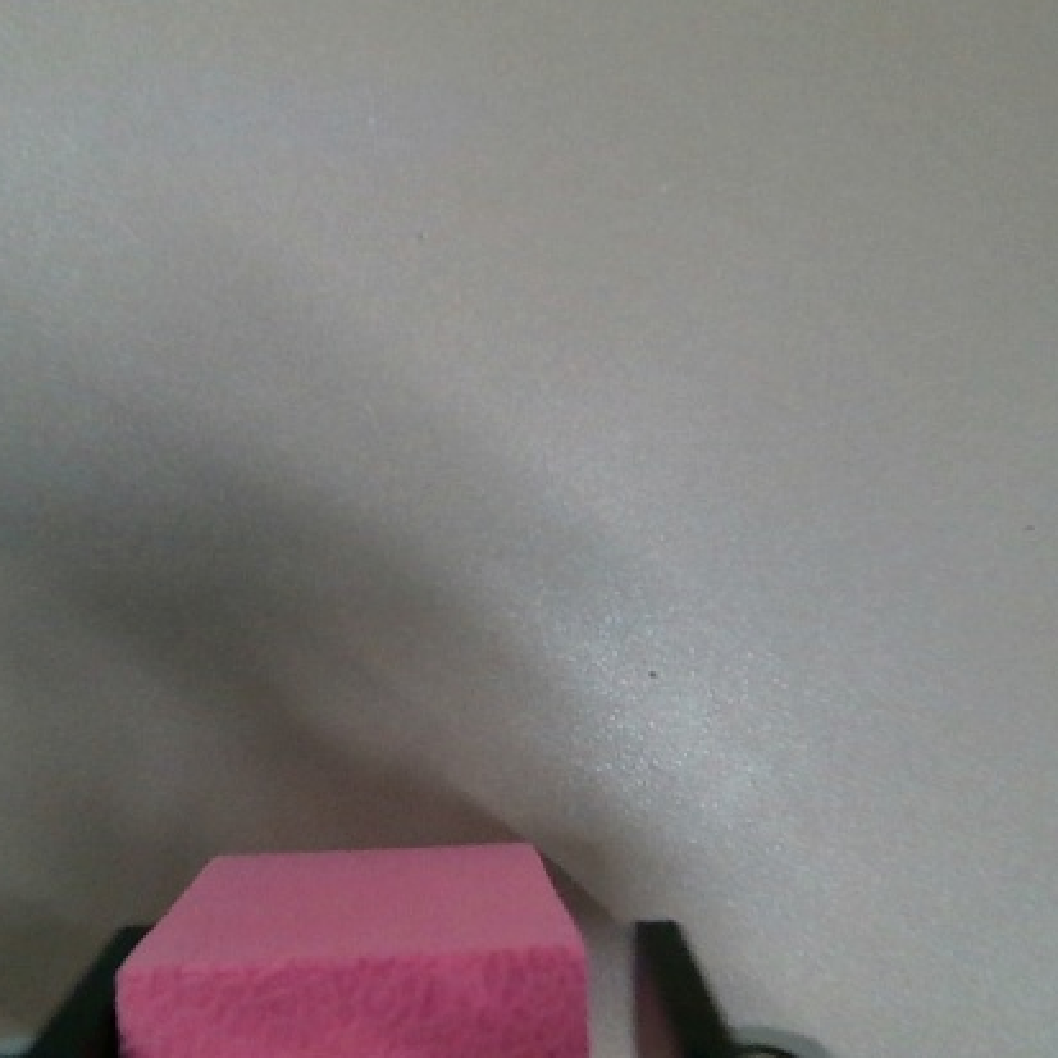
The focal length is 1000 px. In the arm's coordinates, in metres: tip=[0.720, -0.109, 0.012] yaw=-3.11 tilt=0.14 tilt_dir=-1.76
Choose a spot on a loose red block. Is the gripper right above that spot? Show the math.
Loose red block: at (359, 1038)
Going straight down, the gripper lands at: (401, 951)
Error right in the picture ~ -0.004 m
Error up in the picture ~ 0.005 m (as if seen from straight overhead; perspective puts the point's pixel below the landing spot)
Picture right, in the arm's axes = (cos(yaw), sin(yaw)) = (cos(-3.11), sin(-3.11)) = (-1.000, -0.032)
Picture up, in the arm's axes = (-sin(yaw), cos(yaw)) = (0.032, -1.000)
Move = error right * picture right + error up * picture up = -0.004 * (-1.000, -0.032) + 0.005 * (0.032, -1.000) = (0.004, -0.005) m
Goal = tip + move = (0.720, -0.109) + (0.004, -0.005) = (0.724, -0.114) m
Distance to move = sqrt(0.004**2 + (-0.005)**2) = 0.006 m
Lined up (within 0.02 m)? 0.006 < 0.02, so yes
